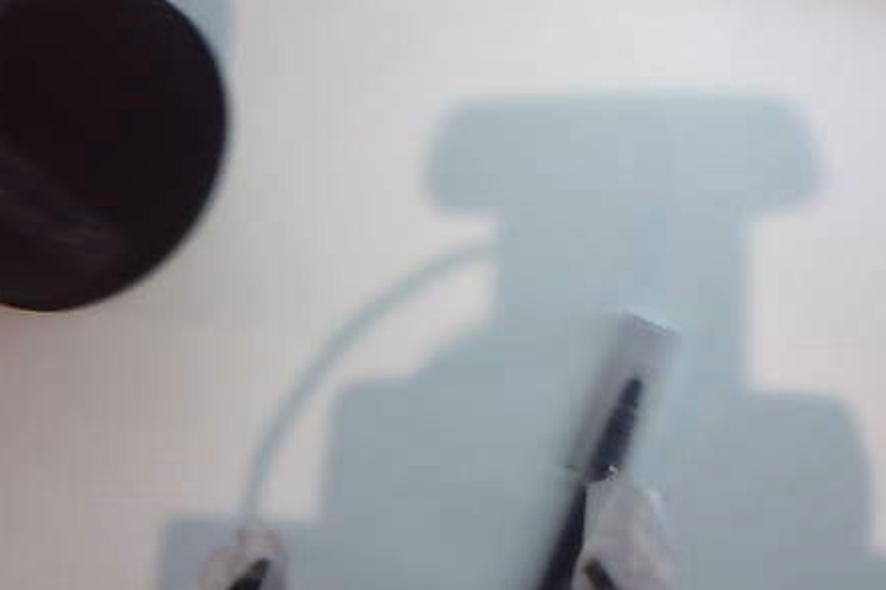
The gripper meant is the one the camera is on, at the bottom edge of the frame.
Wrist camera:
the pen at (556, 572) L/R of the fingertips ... right
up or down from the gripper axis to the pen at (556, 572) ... down
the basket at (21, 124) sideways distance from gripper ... left by 7.9 cm
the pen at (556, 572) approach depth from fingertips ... 6.3 cm
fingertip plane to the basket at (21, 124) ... 8.2 cm
